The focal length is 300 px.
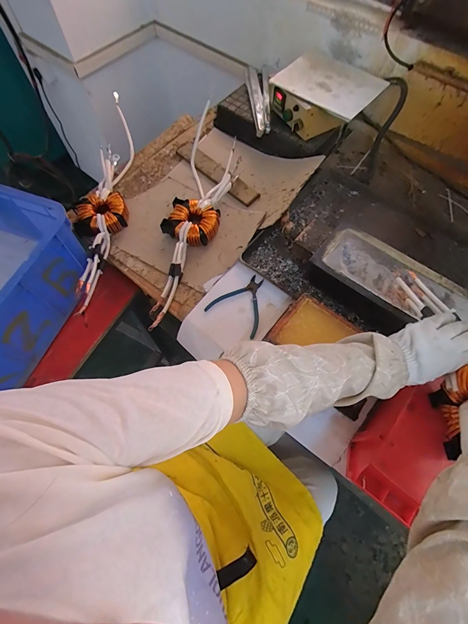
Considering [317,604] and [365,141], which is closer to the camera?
[365,141]

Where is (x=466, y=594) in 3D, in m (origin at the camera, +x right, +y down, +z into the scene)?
(0.193, 0.234, 0.247)

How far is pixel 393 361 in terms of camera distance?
384 mm

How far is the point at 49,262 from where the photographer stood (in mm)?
647

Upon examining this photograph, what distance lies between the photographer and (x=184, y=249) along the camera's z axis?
74.1cm

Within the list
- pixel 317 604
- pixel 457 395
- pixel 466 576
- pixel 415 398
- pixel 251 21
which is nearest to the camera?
pixel 466 576

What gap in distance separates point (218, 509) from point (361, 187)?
84.5cm

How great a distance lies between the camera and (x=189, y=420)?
0.260m

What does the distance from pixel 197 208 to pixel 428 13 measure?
690 mm

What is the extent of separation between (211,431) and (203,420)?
0.023 metres

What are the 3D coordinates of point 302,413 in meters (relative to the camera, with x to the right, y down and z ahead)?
(0.075, 0.111, 0.324)

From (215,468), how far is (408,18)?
1.109 meters

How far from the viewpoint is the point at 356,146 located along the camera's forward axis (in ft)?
3.007

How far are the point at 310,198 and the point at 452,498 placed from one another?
0.709 metres

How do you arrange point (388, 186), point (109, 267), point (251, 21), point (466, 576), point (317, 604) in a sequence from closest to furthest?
point (466, 576) → point (109, 267) → point (388, 186) → point (251, 21) → point (317, 604)

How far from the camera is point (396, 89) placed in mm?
831

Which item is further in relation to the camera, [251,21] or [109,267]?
[251,21]

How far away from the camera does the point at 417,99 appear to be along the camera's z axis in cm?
79.1

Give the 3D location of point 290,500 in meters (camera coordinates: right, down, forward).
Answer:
(0.106, 0.356, 0.562)

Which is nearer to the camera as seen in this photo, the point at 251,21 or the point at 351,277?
the point at 351,277

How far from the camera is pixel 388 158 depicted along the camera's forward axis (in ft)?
2.920

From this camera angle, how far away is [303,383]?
0.325 meters

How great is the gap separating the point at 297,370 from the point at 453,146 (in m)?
0.889
